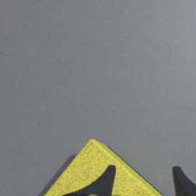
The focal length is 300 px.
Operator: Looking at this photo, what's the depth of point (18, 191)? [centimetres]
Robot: I'd say 27.7 centimetres.
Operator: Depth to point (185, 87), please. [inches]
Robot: 9.5 inches from the camera.
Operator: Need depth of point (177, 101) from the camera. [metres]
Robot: It's about 0.239 metres away.
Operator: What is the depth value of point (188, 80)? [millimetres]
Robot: 241 millimetres.
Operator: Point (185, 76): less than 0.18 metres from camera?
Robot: no
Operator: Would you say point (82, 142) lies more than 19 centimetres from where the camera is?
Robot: yes
